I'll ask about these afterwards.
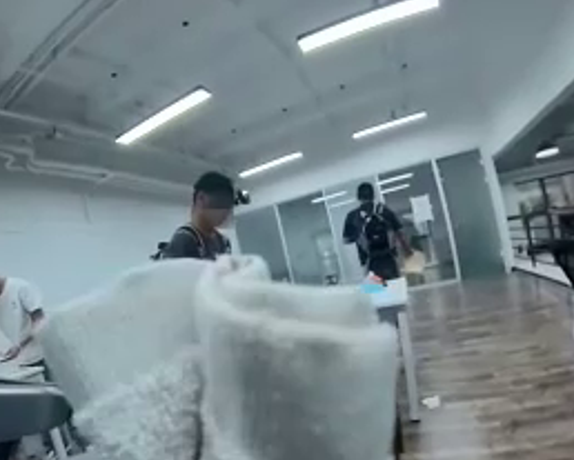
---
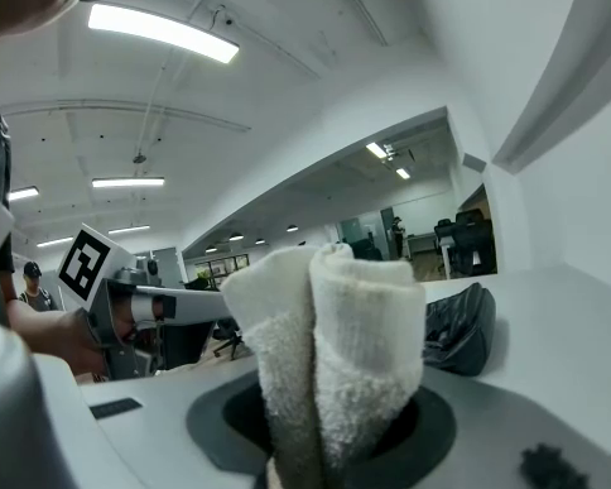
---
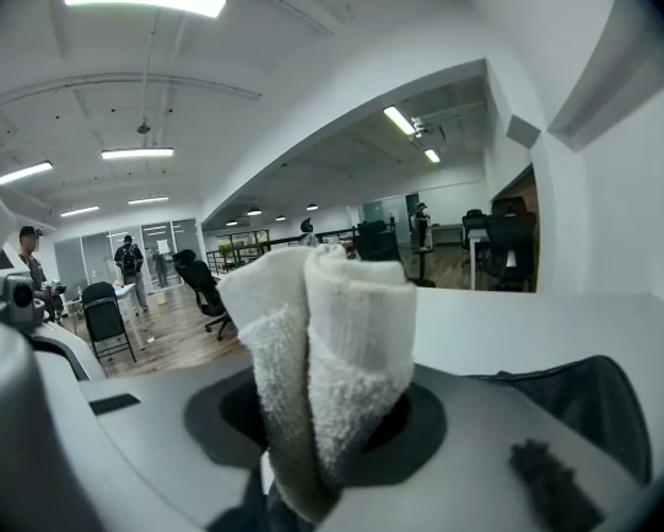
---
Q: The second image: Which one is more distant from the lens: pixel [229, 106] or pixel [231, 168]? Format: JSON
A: {"result": "pixel [231, 168]"}
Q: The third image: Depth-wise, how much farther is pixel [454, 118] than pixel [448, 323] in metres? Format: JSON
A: {"result_m": 2.08}
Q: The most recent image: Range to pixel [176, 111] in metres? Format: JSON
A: {"result_m": 2.01}
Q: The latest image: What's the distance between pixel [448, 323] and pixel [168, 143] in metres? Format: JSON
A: {"result_m": 5.48}
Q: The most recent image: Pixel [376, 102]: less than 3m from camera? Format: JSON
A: {"result": true}
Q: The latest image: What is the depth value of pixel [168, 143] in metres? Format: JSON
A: {"result_m": 2.80}
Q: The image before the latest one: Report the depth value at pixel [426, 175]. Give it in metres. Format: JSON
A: {"result_m": 5.00}
